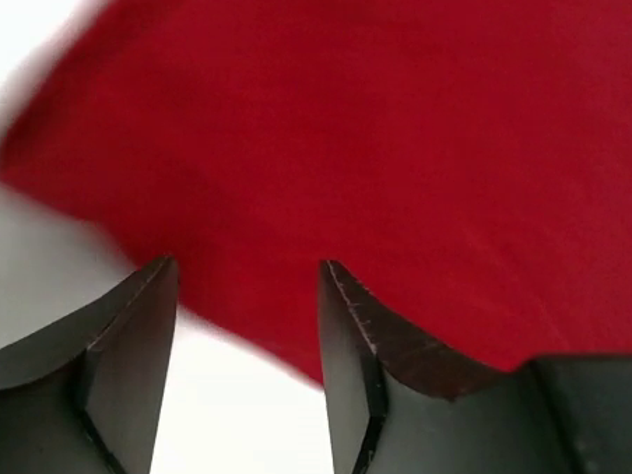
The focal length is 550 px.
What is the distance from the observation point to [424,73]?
0.736ft

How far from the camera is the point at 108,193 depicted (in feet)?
0.552

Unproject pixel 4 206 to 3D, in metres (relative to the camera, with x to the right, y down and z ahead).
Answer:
(-0.091, -0.009, 0.152)

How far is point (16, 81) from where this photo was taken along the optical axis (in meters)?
0.141

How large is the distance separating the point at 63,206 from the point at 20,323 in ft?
0.134

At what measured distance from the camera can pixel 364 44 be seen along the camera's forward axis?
20.2cm

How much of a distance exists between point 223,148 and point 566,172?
8.25 inches

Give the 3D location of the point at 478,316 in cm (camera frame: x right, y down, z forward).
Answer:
(8.9, 4.3, 31.2)

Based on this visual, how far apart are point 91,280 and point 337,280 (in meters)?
0.095

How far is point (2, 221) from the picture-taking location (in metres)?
0.153

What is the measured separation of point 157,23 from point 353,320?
0.364 ft

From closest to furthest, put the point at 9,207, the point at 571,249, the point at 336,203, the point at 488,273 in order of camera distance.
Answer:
the point at 9,207, the point at 336,203, the point at 488,273, the point at 571,249

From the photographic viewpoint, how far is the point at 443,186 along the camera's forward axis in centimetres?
25.7

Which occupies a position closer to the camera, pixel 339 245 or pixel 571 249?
pixel 339 245

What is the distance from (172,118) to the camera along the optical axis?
0.171 m

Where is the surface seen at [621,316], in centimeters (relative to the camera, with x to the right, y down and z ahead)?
(22.0, 5.7, 42.0)

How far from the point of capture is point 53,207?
0.524ft

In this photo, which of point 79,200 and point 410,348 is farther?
point 79,200

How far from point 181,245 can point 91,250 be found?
3.1cm

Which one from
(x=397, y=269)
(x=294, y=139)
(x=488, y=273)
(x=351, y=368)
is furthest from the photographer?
(x=488, y=273)

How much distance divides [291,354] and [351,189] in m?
0.076

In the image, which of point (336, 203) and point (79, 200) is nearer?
point (79, 200)

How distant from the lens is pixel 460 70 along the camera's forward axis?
0.235 meters
